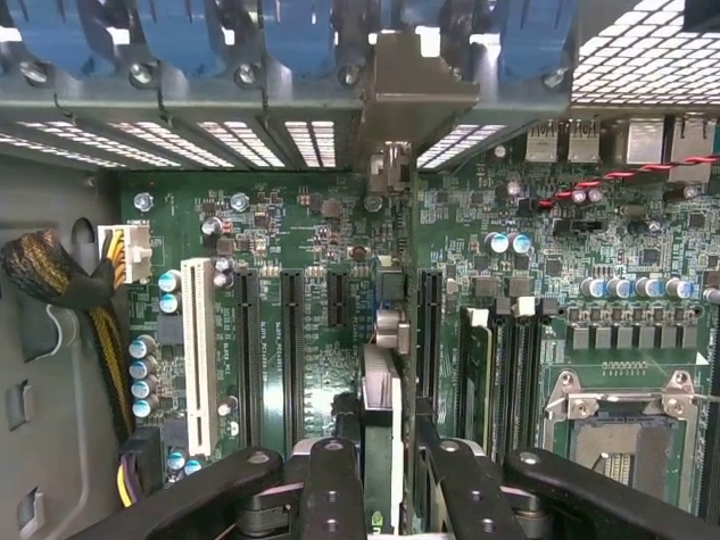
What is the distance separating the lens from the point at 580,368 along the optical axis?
0.21 meters

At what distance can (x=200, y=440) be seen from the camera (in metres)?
0.19

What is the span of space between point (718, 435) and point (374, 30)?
24.9 centimetres

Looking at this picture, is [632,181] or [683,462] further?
[683,462]

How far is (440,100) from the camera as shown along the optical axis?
8.8cm

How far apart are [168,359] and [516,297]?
6.21 inches

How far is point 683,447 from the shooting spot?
0.22m

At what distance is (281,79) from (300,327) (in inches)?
5.18

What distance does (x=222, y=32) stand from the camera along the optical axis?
0.08 m

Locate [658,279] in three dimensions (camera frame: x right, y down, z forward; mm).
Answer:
(139, 4, 207)

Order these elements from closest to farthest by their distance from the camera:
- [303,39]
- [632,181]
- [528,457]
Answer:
[303,39] → [528,457] → [632,181]

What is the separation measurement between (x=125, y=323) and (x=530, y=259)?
0.18 metres

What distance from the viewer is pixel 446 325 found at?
0.674 feet

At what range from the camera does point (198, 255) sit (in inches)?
7.79

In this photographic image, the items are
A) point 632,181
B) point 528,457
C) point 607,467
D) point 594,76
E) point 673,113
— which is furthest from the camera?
point 607,467

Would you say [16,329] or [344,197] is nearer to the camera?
[16,329]

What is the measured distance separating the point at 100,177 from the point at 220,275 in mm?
65

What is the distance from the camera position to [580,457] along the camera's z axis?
8.39 inches

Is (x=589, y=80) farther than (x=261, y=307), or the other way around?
(x=261, y=307)

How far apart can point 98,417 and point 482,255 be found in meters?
0.18

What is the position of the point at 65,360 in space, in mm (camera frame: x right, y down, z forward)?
(-112, 34, 167)

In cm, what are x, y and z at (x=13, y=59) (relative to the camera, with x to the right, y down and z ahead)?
(-6.6, -4.0, 8.4)

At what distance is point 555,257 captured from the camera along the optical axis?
20.5cm
